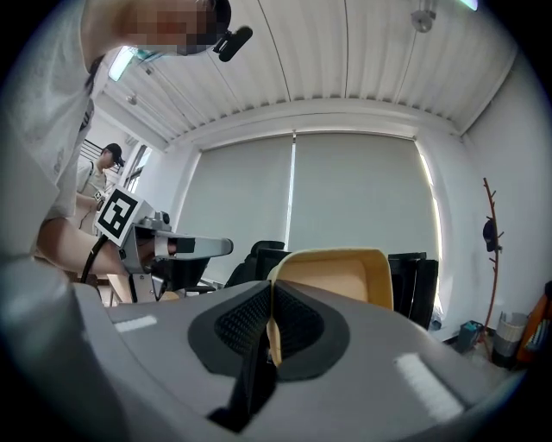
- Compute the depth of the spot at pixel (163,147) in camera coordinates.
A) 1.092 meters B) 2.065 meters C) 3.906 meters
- B) 2.065 meters
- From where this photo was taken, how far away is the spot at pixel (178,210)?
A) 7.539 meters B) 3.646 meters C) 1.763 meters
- C) 1.763 meters
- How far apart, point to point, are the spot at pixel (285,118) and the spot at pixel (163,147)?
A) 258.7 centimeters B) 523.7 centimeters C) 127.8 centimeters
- A) 258.7 centimeters
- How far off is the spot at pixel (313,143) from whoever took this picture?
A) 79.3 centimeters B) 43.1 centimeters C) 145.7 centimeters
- C) 145.7 centimeters
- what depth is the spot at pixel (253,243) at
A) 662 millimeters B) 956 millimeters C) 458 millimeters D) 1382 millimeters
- D) 1382 millimeters
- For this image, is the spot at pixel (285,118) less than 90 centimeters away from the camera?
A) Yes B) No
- B) No
